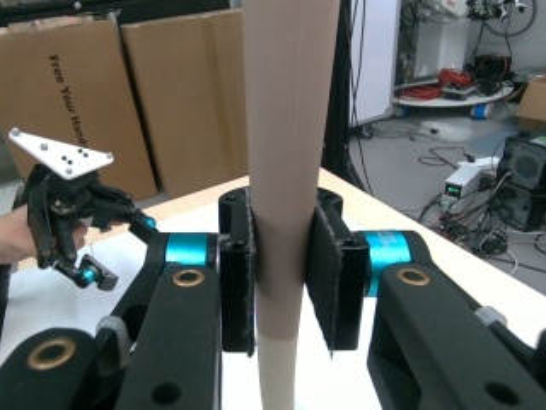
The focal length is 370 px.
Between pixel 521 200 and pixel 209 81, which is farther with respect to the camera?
pixel 209 81

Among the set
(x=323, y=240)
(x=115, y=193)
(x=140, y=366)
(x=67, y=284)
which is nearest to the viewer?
(x=140, y=366)

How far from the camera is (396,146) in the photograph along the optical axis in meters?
2.41

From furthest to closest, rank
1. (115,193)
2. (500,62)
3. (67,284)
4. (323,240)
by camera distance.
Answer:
(500,62) → (67,284) → (115,193) → (323,240)

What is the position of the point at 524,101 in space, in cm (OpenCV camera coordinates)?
(150.3, -62.1, 235.9)

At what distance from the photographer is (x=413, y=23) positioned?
108.25 inches

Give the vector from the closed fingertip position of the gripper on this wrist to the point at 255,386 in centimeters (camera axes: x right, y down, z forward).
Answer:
(-1.6, 16.9, 24.4)

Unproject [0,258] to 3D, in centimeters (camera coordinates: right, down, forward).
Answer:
(-30.2, 6.0, 38.4)

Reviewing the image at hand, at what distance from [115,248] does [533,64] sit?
335.3cm

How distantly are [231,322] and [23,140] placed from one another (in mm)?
341

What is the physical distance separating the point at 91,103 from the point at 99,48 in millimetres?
256

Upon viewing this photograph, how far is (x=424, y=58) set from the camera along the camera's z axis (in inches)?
114.05

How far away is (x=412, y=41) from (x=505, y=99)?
0.79 m

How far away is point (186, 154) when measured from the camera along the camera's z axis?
6.479 ft

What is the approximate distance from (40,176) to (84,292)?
0.648 feet

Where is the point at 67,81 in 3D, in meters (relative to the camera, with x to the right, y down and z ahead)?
(-0.952, -0.574, 1.630)

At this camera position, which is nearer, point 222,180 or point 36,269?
point 36,269

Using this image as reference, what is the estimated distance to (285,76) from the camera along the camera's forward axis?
0.230ft

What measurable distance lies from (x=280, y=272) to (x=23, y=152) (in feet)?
6.50

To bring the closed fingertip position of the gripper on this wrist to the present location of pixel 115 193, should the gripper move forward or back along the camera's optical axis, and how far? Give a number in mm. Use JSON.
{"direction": "forward", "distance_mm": 306}

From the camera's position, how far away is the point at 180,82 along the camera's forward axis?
1.81m

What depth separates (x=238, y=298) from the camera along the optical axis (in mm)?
80

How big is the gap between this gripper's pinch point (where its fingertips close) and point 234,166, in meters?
2.06

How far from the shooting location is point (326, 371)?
36.7 cm

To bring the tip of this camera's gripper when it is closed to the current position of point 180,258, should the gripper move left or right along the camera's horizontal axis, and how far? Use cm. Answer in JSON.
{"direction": "left", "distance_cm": 1.9}

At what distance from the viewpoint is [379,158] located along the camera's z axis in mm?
2292

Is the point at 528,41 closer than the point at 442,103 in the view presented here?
No
